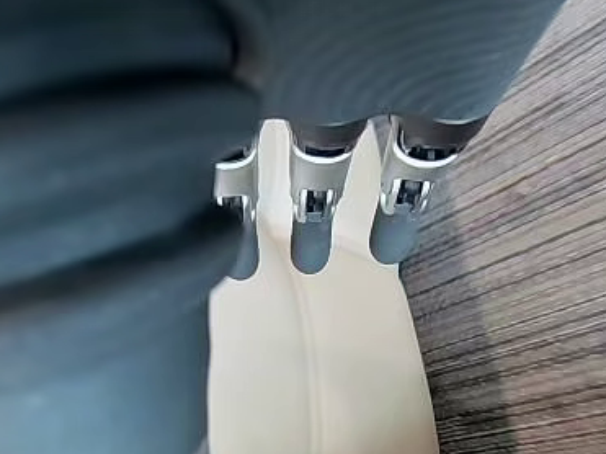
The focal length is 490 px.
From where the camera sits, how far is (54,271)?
50 mm

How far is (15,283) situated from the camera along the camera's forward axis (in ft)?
0.16

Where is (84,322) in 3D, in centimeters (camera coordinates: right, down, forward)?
(-2.3, 1.0, 5.1)

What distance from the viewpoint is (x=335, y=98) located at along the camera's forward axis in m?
0.09

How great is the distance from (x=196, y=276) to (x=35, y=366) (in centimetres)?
2.0

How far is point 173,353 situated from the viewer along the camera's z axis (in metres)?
0.06

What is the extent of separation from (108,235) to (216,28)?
2.5cm

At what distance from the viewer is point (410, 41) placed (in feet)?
0.25

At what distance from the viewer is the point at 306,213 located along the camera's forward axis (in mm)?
172

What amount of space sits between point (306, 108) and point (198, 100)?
33 mm

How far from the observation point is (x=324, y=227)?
0.18m

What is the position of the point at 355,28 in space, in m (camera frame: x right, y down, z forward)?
(0.007, -0.026, 0.071)

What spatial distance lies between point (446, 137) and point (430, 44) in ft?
0.18

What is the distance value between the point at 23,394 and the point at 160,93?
0.04m

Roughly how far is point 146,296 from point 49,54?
0.03 metres

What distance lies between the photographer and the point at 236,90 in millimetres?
61

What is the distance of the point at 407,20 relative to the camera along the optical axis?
71 millimetres

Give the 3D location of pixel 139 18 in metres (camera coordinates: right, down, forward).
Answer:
(-0.015, -0.019, 0.049)
